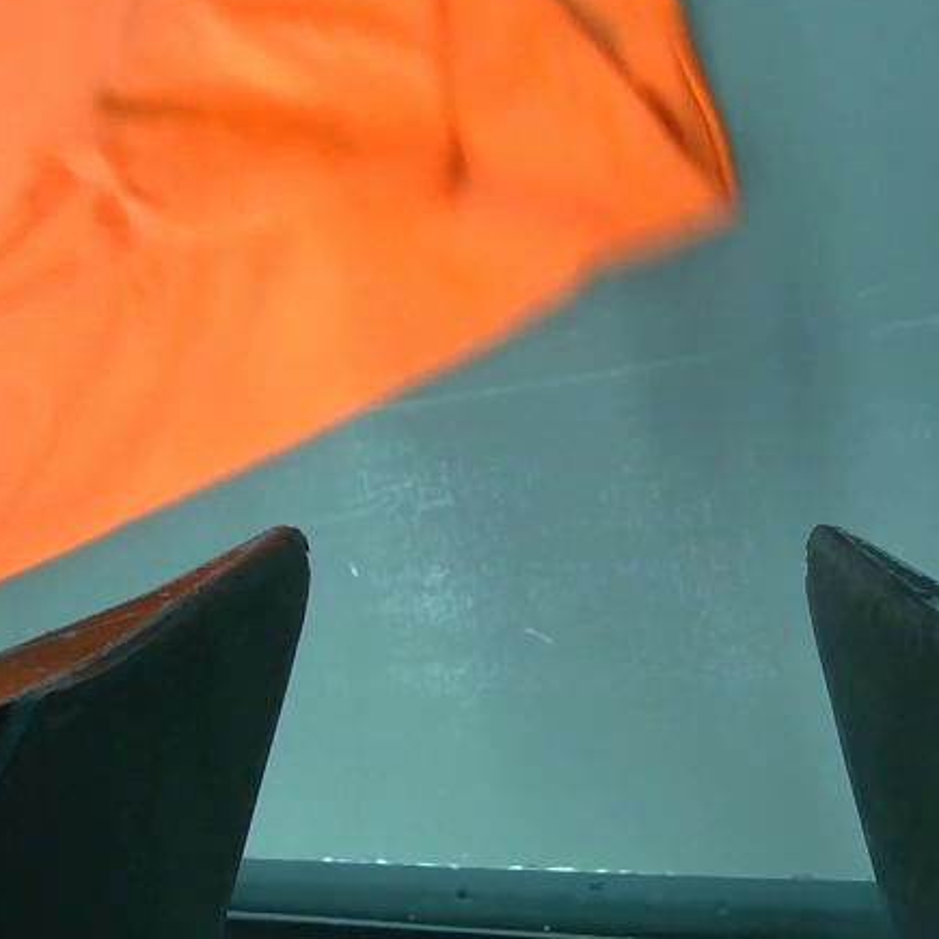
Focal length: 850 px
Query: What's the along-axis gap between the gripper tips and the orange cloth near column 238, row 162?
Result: around 0.197 metres
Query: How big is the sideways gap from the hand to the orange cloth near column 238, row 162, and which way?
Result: left: 0.121 metres
